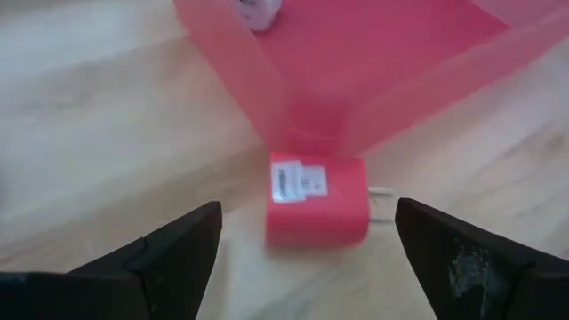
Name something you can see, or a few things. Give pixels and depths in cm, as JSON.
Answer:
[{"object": "smooth red plastic block", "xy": [317, 200], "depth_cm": 10.4}, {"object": "translucent pink plastic tray", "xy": [373, 72], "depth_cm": 19.3}]

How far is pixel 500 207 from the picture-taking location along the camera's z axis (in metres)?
0.150

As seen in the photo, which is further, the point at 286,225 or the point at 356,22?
the point at 356,22

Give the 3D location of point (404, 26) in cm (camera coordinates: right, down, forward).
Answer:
(9.3, -10.7, 22.4)

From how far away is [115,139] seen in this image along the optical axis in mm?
150

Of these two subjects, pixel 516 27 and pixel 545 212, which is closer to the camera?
pixel 545 212

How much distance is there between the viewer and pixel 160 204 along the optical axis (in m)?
0.134

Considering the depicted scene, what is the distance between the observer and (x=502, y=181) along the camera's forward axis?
159 millimetres

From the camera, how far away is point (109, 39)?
0.611ft

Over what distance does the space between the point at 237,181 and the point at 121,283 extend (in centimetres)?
9.3

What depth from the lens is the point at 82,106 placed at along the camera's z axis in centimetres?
15.8

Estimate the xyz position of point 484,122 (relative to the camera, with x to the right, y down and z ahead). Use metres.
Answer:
(0.125, -0.026, 0.180)

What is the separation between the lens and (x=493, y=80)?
0.655 ft

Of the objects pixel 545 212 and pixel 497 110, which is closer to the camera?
pixel 545 212

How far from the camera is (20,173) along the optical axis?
0.444 feet

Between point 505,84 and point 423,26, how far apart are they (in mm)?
74

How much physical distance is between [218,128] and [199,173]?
0.029 meters

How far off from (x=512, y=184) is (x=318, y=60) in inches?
5.38
